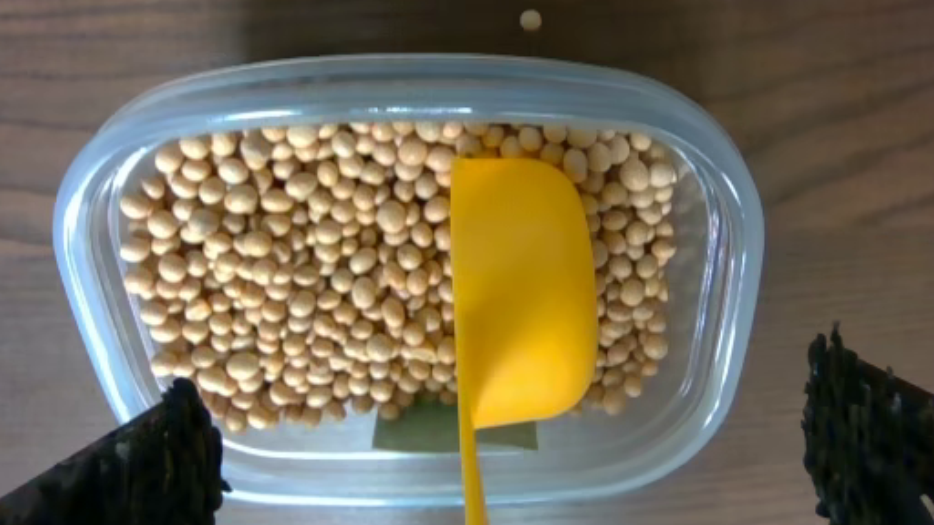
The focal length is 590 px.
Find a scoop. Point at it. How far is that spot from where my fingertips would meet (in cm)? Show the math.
Where the fingertips would meet: at (487, 424), depth ≈ 9.5 cm
Scoop: at (522, 276), depth ≈ 13.3 cm
Ahead = object depth − fingertip depth = 13.3 − 9.5 = 3.8 cm
Right of the fingertips ≈ 0.8 cm
Down from the fingertips ≈ -1.9 cm
Total distance = √(ahead² + right² + down²) = √(3.8² + 0.8² + (-1.9)²) = 4.3 cm
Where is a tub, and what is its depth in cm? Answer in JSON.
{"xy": [93, 194], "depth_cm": 12.9}
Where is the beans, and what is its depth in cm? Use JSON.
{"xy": [314, 283], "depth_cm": 15.6}
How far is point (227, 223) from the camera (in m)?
0.14
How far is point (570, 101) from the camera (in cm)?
11.8
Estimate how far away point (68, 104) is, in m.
0.19
